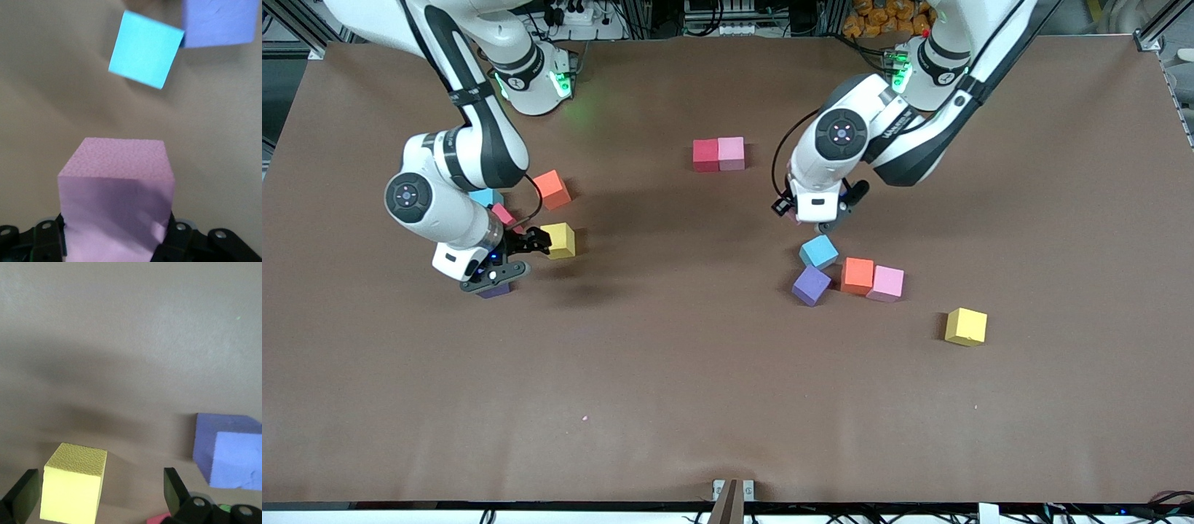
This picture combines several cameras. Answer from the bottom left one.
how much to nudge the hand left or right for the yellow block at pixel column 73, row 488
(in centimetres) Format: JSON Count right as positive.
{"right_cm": -3.1}
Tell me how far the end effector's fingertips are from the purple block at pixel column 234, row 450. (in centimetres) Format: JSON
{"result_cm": 12.5}
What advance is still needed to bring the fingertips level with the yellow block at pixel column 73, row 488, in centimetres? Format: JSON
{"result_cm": 4.2}
